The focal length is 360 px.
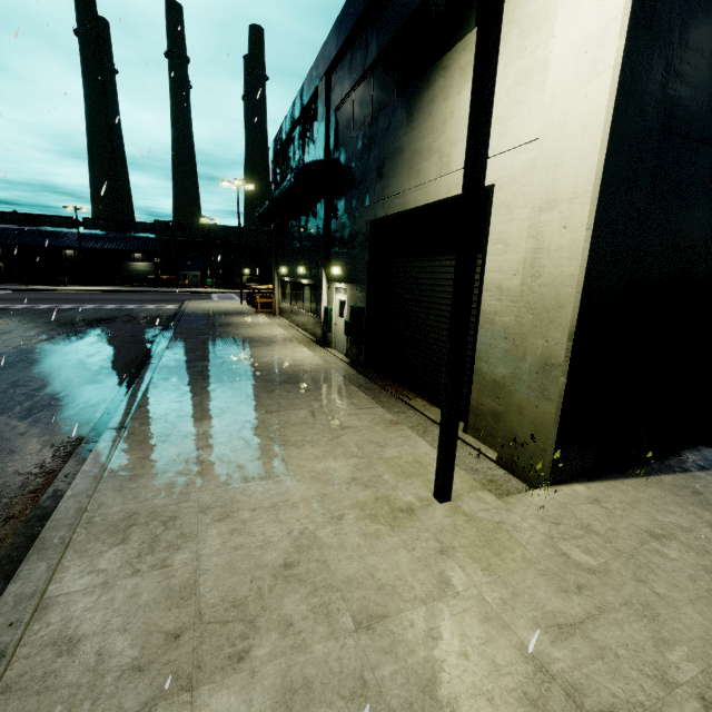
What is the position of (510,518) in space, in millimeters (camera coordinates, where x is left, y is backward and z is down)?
(-1922, -4441, 2033)

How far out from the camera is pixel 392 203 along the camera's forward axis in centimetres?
927

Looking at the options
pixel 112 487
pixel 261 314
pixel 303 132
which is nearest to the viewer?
pixel 112 487

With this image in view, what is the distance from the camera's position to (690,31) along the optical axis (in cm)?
456

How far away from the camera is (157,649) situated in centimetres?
278

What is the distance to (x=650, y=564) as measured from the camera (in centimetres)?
380

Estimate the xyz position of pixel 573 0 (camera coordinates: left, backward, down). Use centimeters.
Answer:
(-268, -439, -439)

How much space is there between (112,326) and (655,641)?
22.7m

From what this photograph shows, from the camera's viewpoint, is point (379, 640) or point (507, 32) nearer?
point (379, 640)

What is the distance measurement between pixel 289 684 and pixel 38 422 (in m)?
7.71

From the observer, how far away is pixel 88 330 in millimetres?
17516

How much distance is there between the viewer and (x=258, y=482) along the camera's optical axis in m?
5.02

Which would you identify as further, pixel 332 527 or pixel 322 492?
pixel 322 492

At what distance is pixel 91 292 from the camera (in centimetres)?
4281

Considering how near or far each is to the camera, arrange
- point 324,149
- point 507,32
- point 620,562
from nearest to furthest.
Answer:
point 620,562, point 507,32, point 324,149

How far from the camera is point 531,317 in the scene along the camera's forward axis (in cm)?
522

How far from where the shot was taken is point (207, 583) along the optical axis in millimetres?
3377

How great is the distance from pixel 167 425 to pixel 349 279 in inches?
299

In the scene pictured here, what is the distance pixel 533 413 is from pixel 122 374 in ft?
36.3

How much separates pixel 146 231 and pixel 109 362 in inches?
2480

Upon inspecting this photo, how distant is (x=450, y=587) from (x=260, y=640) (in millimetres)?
1761

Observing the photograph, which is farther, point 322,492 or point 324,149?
point 324,149

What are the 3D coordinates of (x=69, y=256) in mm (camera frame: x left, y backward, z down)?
(46244, -57469, -16073)
